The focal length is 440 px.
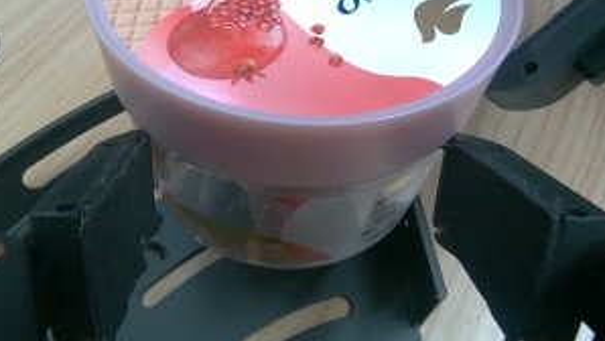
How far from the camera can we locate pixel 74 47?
251 millimetres

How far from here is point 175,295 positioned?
17.0 centimetres

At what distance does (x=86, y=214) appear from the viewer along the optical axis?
0.064 m

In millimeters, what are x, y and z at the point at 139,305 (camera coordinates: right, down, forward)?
(-64, 52, 168)

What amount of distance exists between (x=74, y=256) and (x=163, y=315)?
0.112 m

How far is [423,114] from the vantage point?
0.257 feet

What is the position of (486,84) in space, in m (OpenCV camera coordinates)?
(0.034, -0.016, 0.085)

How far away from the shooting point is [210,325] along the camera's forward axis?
0.164m

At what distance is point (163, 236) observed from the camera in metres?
0.183

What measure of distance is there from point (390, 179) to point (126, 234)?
0.055 meters

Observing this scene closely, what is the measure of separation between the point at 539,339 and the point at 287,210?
0.167 feet

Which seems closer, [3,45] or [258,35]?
[258,35]

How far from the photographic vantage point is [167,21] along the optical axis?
0.076 metres

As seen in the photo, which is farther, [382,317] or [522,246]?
[382,317]

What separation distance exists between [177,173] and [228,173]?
10 millimetres

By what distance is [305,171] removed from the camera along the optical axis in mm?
85

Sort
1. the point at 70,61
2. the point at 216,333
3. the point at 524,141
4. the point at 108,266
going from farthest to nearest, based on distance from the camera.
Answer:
1. the point at 70,61
2. the point at 524,141
3. the point at 216,333
4. the point at 108,266
